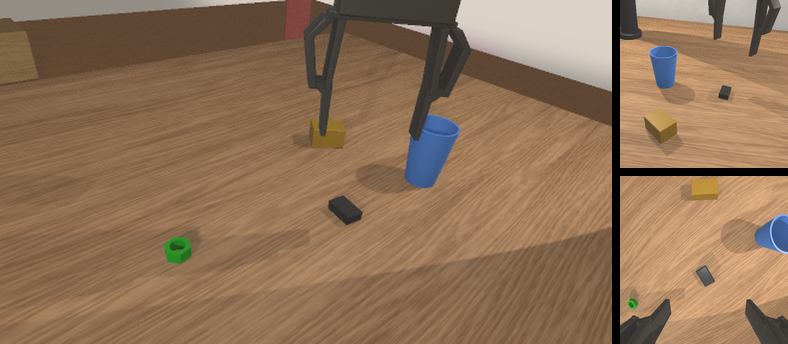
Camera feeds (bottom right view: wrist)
Among the nut and the block at (705, 275), the end effector's fingertips are closer to the block.
In the photo, the cup is found to the right of the gripper.
The axial distance from the jaws to the cup is 8.9 centimetres.
